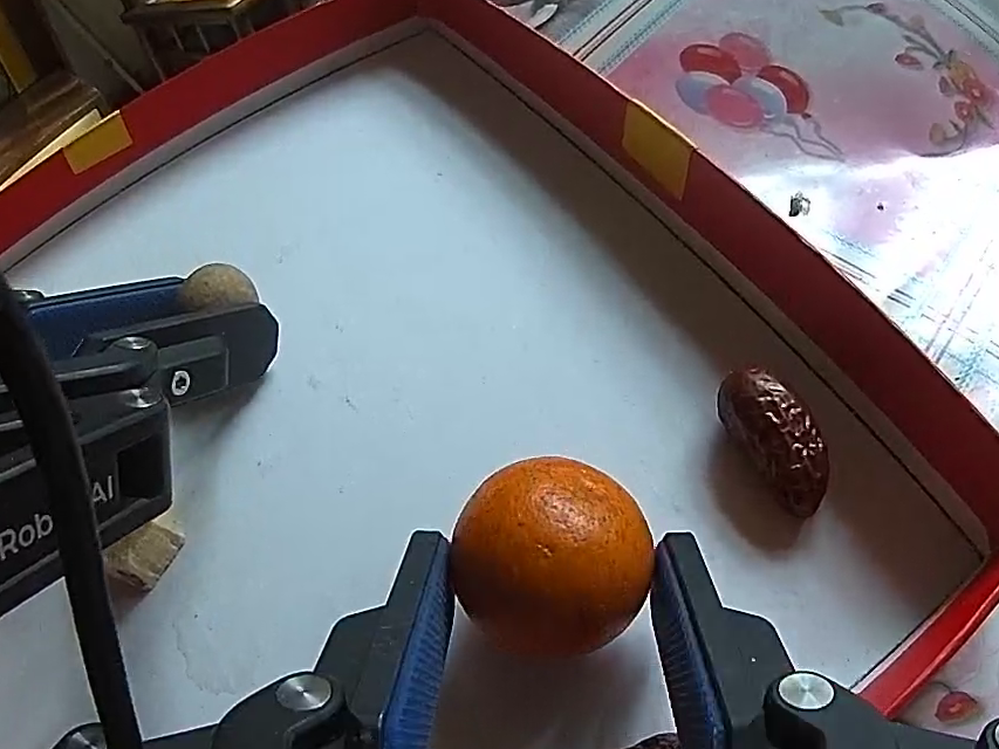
The date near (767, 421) is placed, relative to the orange near (552, 548), to the right in this shot.
The date is the target; the vertical direction the orange near (552, 548) needs to travel in the image is up.
